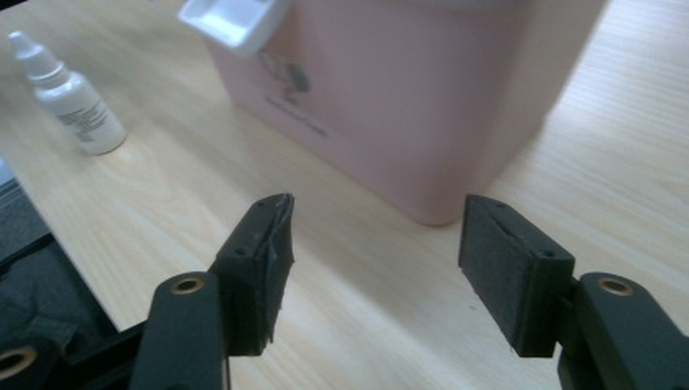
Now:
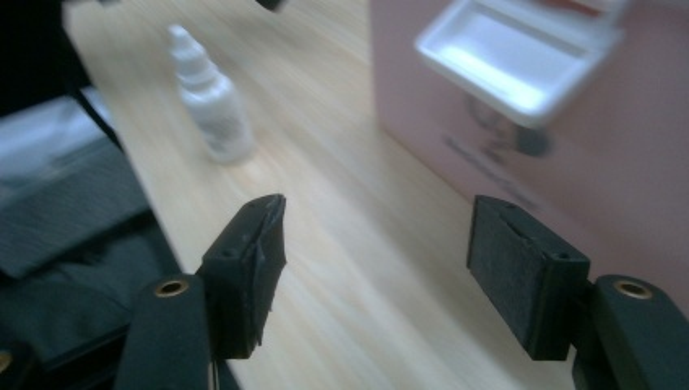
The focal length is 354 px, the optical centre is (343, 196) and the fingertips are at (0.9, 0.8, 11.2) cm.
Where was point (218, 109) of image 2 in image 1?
[75, 102]
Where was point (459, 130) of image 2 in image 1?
[268, 87]
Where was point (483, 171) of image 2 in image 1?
[292, 115]
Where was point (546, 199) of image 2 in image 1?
[328, 125]
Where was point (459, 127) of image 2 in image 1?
[266, 84]
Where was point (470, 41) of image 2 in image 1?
[219, 8]
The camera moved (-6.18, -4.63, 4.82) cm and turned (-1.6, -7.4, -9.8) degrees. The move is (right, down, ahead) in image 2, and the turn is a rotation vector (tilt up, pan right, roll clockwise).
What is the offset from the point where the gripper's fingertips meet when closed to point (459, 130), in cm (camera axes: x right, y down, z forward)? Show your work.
Same point in image 1: (268, 87)
Lens distortion: small
Corrected for the turn = (268, 87) rotated by (1.6, 7.4, 9.8) degrees = (334, 71)
Parallax in x = 334 − 459 = -125 px
Pixels from centre = 334 − 343 = -9 px
Depth = (focal length × move right − pixels from centre × move ahead) / parallax = (354 × (-6.18) − (-9) × 4.82) / (-125) = (-2187.72 − (-43.38)) / (-125) = -2144.34 / (-125) = 17.2 cm
Right of the camera = (x − centre x) × depth / focal length = (459 − 343) × 17.2 / 354 = 5.6 cm
Down from the camera = (y − centre y) × depth / focal length = (130 − 196) × 17.2 / 354 = -3.2 cm
From the fingertips = (right, down, depth) − fingertips = (5.6, -3.2, 17.2) − (0.9, 0.8, 11.2) = (4.7, -4.0, 6.0) cm
Between the fingers? no
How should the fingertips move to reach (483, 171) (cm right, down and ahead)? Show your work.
Same point in image 1: (292, 115)
Lens distortion: small
Corrected for the turn = (292, 115) rotated by (1.6, 7.4, 9.8) degrees = (353, 102)
Parallax in x = 353 − 483 = -130 px
Pixels from centre = 353 − 343 = 10 px
Depth = (focal length × move right − pixels from centre × move ahead) / parallax = (354 × (-6.18) − 10 × 4.82) / (-130) = (-2187.72 − 48.2) / (-130) = -2235.92 / (-130) = 17.2 cm
Right of the camera = (x − centre x) × depth / focal length = (483 − 343) × 17.2 / 354 = 6.8 cm
Down from the camera = (y − centre y) × depth / focal length = (171 − 196) × 17.2 / 354 = -1.2 cm
From the fingertips = (right, down, depth) − fingertips = (6.8, -1.2, 17.2) − (0.9, 0.8, 11.2) = (5.9, -2.0, 6.0) cm
Between the fingers? no
